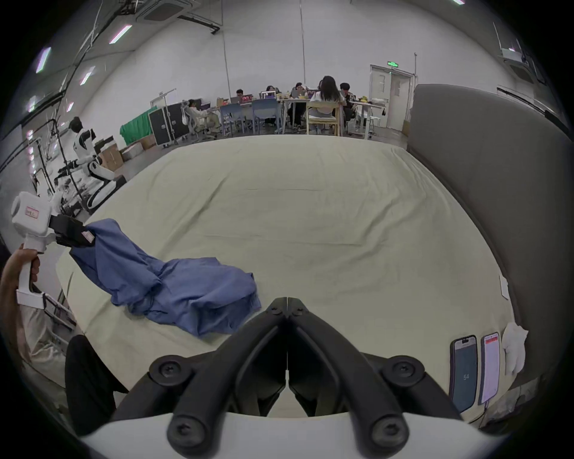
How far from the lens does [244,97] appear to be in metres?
3.129

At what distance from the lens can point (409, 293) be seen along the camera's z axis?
10.55 inches

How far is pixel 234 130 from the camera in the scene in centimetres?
388.1

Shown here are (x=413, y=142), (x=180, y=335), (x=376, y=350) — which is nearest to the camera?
(x=376, y=350)

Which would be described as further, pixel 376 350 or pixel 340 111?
pixel 340 111

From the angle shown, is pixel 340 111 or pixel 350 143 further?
pixel 340 111

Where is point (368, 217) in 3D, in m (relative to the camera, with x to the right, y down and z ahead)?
(0.221, -0.033, 0.432)

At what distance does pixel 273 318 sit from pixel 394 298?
0.944 ft

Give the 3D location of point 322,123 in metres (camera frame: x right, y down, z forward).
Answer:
(0.585, -1.783, 2.457)

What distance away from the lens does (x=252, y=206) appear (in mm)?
492

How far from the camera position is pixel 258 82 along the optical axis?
13.909 ft

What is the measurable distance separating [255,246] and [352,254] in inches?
8.50

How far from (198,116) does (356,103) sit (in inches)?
131.10

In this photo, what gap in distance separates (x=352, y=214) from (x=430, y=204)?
13.57 inches

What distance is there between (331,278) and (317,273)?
0.029 m

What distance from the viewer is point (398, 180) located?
23.14 inches

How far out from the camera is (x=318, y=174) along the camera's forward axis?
2.052 feet

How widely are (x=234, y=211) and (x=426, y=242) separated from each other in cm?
54.4

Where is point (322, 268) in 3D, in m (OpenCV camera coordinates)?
(0.070, 0.076, 0.330)

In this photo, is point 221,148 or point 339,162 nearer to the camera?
point 339,162

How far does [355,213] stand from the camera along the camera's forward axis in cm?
44.7

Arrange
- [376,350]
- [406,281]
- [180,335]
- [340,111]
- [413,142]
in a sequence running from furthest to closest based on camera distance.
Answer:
1. [340,111]
2. [413,142]
3. [406,281]
4. [180,335]
5. [376,350]

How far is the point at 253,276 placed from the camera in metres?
0.316
